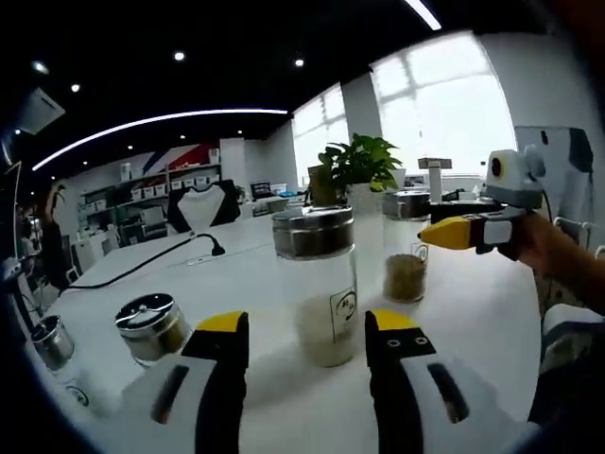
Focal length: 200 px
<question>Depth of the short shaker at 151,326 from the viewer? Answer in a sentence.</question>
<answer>The short shaker at 151,326 is at a depth of 6.5 cm.</answer>
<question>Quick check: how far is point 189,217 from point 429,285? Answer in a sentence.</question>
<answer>The segment joining point 189,217 and point 429,285 has a length of 118.3 cm.</answer>
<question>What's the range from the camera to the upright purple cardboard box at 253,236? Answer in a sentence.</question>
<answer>I can't see the upright purple cardboard box here.</answer>
